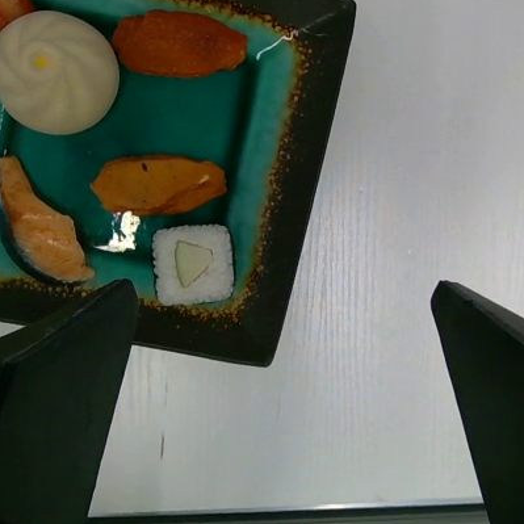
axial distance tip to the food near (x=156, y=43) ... 15.5cm
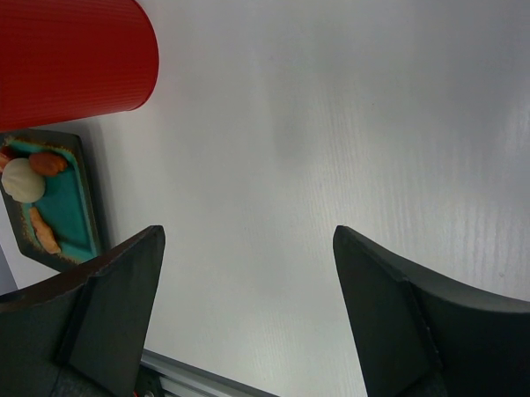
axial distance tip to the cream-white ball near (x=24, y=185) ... 20.0cm
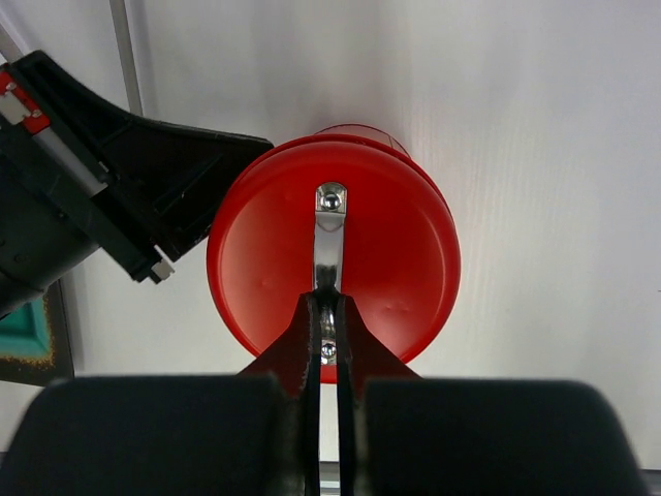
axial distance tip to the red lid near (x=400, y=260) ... 2.0cm
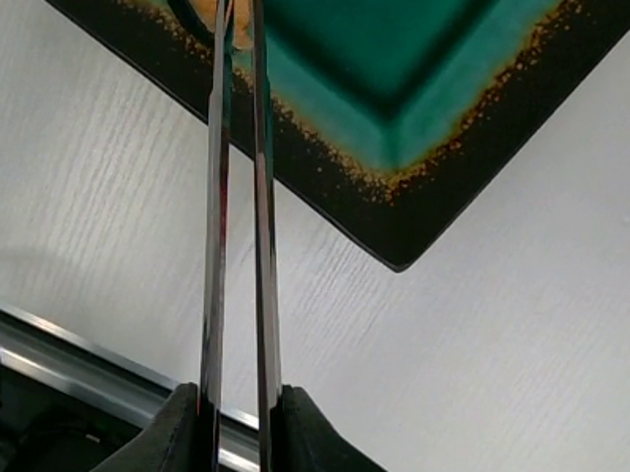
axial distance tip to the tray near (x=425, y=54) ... 15.2cm
